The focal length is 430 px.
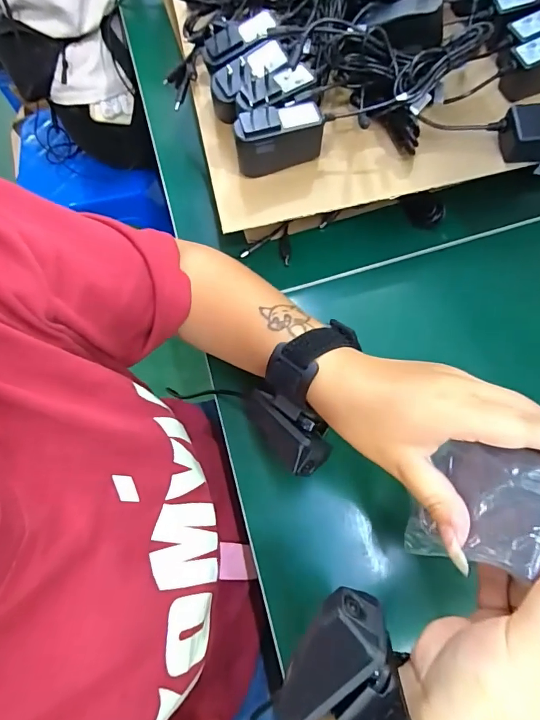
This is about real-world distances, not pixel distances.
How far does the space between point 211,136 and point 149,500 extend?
33.2 centimetres

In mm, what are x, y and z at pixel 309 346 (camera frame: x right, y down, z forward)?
(24, -9, 265)

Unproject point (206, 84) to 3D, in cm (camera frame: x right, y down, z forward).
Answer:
(-6.6, -28.4, 44.2)

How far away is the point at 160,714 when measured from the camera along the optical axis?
23.6 centimetres

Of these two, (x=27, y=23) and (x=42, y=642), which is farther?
(x=27, y=23)

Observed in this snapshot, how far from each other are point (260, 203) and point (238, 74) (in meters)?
0.10

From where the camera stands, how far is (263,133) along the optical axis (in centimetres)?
34.3

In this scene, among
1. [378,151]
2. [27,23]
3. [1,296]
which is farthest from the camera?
[27,23]

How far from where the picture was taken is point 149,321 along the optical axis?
31.5 cm

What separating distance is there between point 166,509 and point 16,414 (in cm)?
12.7

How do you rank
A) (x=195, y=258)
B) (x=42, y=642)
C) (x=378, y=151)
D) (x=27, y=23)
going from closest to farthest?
(x=42, y=642)
(x=195, y=258)
(x=378, y=151)
(x=27, y=23)

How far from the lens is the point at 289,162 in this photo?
378mm

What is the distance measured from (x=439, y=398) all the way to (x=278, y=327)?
0.366 feet

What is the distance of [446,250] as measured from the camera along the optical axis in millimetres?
419

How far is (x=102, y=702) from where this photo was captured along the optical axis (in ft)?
0.67

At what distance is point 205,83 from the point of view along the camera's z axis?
1.450ft

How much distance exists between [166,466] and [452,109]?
0.39m

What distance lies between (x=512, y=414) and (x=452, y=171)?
24.8cm

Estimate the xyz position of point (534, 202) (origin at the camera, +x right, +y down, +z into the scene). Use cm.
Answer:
(26.3, -15.7, 42.7)

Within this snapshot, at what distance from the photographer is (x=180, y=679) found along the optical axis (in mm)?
254

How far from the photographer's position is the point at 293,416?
11.25 inches

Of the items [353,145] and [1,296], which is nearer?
[1,296]

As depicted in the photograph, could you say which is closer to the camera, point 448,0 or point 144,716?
point 144,716
